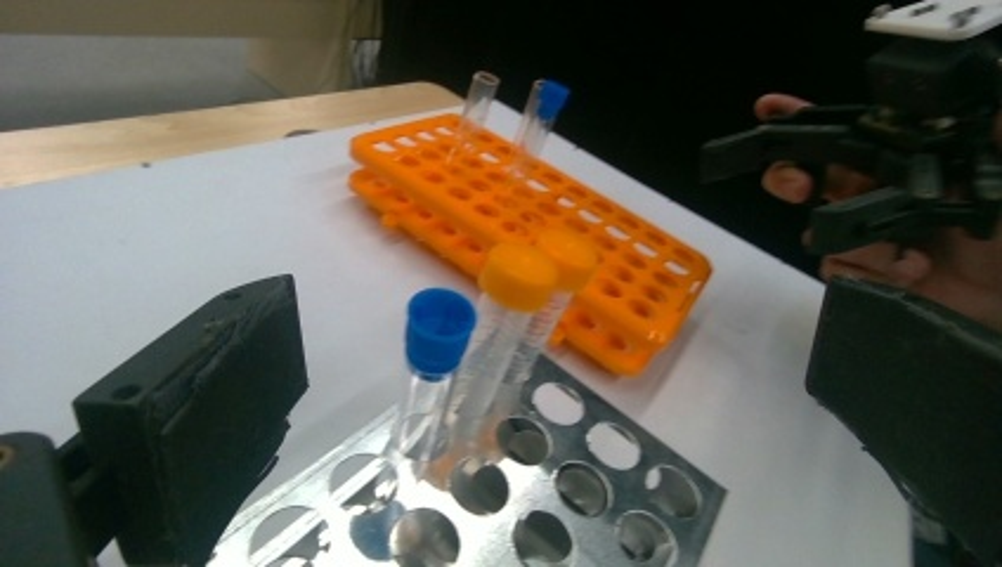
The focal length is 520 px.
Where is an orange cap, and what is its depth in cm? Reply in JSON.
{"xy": [516, 279], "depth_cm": 14.1}
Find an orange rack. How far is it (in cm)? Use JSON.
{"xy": [436, 183], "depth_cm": 34.6}
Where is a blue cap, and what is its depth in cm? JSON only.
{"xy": [440, 310], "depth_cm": 12.4}
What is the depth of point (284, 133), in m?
0.464
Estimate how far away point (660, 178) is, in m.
1.128
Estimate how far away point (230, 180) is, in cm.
35.3
